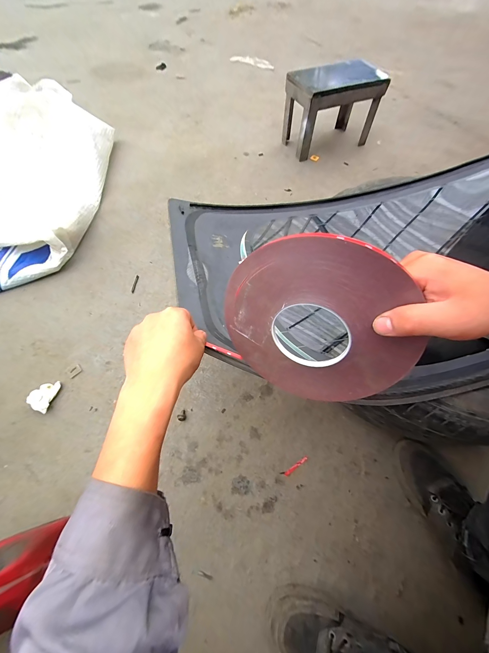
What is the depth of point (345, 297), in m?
0.244
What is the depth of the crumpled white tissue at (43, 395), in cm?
56.3
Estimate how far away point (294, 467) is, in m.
0.506
